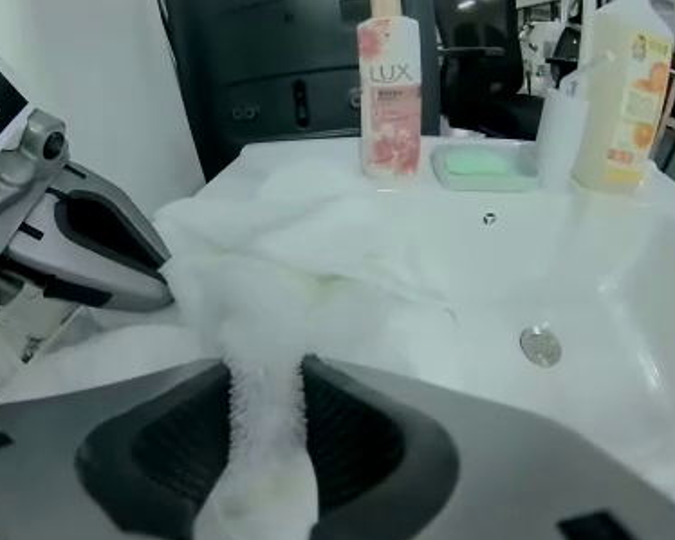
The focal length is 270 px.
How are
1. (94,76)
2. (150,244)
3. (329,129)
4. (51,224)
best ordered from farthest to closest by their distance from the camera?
1. (329,129)
2. (94,76)
3. (150,244)
4. (51,224)

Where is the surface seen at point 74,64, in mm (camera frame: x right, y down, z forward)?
(-301, -238, 169)

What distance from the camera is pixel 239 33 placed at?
0.345 meters

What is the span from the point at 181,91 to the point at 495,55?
2.695 ft

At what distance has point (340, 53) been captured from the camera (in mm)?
380

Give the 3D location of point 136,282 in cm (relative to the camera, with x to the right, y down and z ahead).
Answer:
(-11.2, 1.1, 12.8)

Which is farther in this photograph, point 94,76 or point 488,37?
point 488,37

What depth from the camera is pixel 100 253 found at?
0.113 m

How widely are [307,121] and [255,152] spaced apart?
14.8 centimetres

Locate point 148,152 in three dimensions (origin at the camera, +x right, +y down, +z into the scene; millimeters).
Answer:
(-287, -177, 329)

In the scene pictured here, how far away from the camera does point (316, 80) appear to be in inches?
16.12

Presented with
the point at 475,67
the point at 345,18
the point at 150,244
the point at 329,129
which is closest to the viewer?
the point at 150,244

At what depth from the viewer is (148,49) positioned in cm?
27.3

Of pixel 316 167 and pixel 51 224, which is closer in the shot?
pixel 51 224

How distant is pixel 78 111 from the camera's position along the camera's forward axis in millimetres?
196

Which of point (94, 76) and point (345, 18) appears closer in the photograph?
point (94, 76)

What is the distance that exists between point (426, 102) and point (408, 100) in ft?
0.858

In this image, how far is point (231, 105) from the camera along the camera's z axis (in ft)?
1.428

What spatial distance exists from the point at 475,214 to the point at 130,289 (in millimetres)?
348

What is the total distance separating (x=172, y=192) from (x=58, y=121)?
1.154 ft

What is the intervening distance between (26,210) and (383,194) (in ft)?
1.018

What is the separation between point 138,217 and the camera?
152 millimetres

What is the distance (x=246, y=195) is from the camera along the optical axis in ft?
0.922
